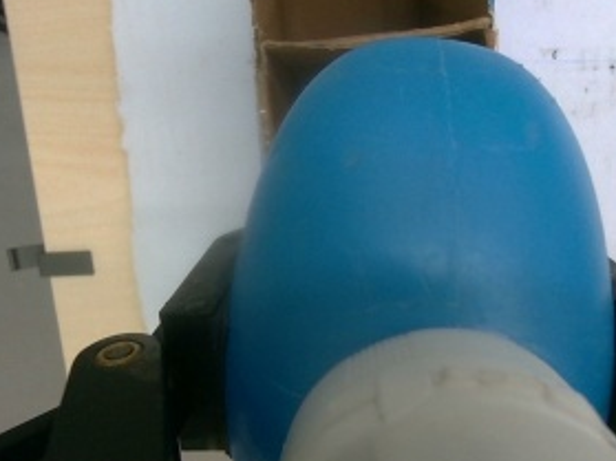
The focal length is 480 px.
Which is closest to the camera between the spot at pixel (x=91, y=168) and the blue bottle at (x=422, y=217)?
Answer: Closer: the blue bottle at (x=422, y=217)
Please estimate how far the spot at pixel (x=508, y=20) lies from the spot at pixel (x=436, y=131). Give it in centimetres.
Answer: It's about 33.2 cm.
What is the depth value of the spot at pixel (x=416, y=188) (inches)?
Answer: The spot at pixel (x=416, y=188) sits about 2.7 in away.
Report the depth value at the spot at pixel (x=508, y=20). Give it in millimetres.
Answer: Estimated at 343 mm.
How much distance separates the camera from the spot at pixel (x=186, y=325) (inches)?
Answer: Maybe 2.9 in.
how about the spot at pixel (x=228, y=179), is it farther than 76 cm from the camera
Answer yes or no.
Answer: no
